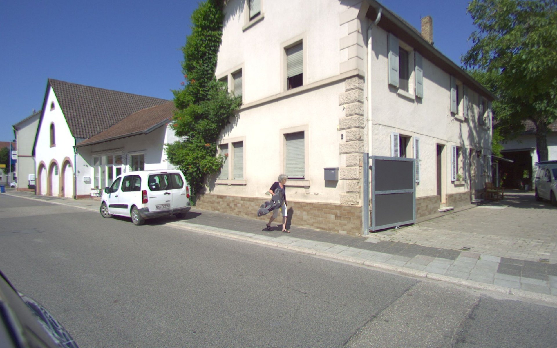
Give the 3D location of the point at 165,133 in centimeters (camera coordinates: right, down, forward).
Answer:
(-604, -212, 1603)

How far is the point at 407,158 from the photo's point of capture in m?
7.94

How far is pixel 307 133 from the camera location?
8.27 meters

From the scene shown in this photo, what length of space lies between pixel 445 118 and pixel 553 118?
11.4m

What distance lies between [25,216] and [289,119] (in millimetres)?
11735

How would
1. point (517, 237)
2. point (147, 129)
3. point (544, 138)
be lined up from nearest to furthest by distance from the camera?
point (517, 237) < point (147, 129) < point (544, 138)

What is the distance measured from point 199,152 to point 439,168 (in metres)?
9.37

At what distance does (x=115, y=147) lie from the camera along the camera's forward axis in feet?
65.1

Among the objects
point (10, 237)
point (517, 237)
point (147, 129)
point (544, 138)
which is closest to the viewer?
point (517, 237)

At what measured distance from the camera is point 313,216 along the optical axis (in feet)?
26.2

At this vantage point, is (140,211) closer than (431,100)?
Yes

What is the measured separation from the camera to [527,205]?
1258 centimetres

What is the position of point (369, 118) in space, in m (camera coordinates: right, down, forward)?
(2.42, -1.34, 7.33)

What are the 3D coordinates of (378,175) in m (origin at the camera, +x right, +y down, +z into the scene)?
(2.55, 0.07, 7.05)

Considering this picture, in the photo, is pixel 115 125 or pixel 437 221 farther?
pixel 115 125

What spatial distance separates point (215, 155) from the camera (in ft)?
39.7

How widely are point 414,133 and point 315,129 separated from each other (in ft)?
11.8

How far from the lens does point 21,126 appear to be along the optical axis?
3848 cm

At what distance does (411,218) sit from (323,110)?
150 inches

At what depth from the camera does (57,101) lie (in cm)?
2389

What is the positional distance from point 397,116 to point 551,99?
16.3 m

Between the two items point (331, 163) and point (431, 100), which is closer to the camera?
point (331, 163)

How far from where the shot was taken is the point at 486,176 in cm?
1540
